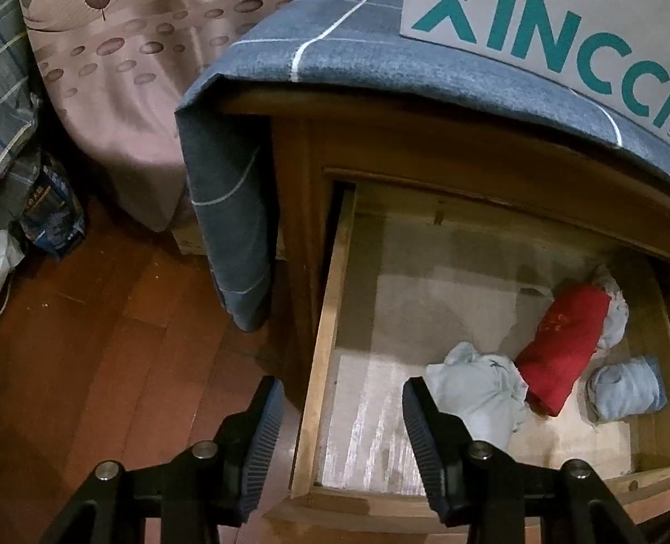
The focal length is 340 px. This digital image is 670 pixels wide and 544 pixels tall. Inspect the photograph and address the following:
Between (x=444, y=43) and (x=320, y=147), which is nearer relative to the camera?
(x=444, y=43)

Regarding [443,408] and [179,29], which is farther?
[179,29]

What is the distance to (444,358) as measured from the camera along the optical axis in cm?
27.2

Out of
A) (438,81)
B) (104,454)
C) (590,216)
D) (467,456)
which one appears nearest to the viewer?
(467,456)

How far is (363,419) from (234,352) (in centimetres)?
33.7

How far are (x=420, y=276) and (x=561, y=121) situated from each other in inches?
9.09

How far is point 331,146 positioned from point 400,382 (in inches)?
7.32

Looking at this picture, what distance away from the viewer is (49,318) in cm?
53.5

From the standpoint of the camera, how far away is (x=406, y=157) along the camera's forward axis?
0.176 metres

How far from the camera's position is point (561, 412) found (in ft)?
0.795

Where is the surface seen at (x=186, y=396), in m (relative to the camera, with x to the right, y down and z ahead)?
(-0.237, 0.193, 0.478)

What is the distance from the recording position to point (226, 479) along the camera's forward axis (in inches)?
2.54

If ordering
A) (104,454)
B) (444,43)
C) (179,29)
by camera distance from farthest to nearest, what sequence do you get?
(104,454) → (179,29) → (444,43)

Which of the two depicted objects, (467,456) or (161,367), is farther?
(161,367)

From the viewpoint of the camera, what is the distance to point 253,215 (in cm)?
22.0

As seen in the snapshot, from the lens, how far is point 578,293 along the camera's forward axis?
24.8 centimetres

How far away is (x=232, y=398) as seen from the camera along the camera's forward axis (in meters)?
0.482

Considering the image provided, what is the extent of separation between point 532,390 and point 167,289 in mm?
595

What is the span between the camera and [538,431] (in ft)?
0.768

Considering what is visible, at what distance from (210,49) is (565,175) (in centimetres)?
46.8

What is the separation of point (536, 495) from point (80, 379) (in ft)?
2.210

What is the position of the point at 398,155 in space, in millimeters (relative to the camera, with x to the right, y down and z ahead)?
(34, -64, 175)

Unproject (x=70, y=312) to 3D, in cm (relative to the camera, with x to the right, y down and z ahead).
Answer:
(-54.8, 7.4, 54.7)
